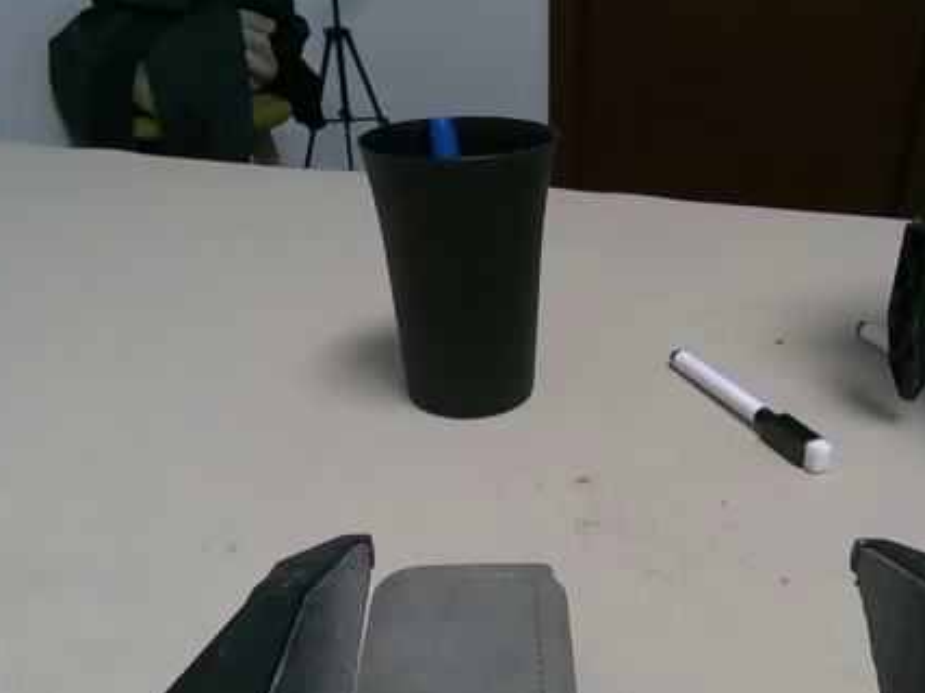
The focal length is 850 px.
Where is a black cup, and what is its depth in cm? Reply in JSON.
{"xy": [464, 260], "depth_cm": 33.5}
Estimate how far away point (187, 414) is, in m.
0.387
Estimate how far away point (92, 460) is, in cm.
35.5
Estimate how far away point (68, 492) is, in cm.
33.5
